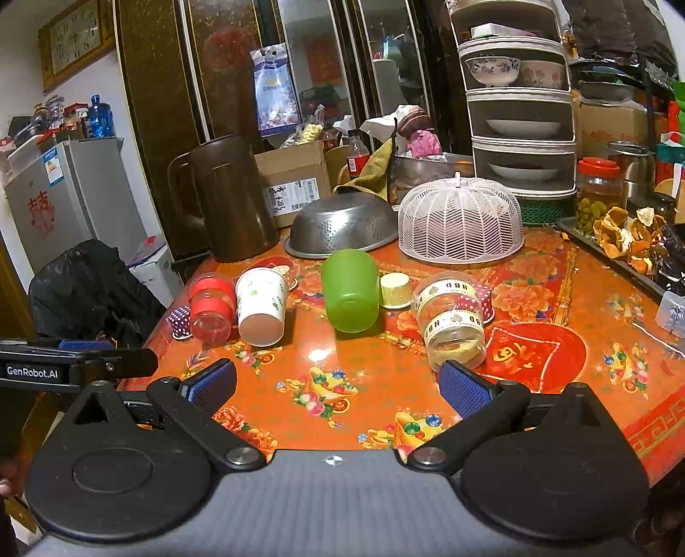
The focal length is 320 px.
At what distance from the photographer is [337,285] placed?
1.148 ft

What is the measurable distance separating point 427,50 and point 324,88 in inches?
17.77

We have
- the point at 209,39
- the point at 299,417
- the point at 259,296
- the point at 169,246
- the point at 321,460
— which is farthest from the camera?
the point at 169,246

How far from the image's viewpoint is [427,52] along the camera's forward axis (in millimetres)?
984

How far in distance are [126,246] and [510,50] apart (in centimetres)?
177.0

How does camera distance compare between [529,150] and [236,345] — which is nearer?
[236,345]

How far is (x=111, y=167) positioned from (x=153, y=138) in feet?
1.90

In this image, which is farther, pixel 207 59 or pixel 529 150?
pixel 207 59

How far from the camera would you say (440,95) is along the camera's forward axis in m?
1.08

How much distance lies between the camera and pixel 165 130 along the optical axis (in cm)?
102.6

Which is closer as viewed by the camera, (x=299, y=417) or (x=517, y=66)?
(x=299, y=417)

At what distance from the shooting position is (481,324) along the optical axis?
0.842ft

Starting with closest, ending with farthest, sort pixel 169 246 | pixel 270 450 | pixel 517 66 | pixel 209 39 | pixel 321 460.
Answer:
pixel 321 460, pixel 270 450, pixel 517 66, pixel 209 39, pixel 169 246

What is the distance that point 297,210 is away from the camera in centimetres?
76.8

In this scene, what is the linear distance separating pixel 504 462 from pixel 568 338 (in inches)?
12.17

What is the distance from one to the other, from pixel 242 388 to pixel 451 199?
38.1cm

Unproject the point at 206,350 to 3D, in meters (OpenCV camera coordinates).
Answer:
(-0.173, 0.083, 0.386)

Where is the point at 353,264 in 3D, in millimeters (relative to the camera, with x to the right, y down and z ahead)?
(16, -26, 364)

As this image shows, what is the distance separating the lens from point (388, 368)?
0.31m

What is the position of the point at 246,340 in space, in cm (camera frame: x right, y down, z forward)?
(-10.7, 6.2, 35.5)

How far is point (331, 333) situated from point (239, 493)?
1.078 feet

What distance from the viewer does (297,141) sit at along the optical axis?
2.426 ft

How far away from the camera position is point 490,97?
47.0 centimetres
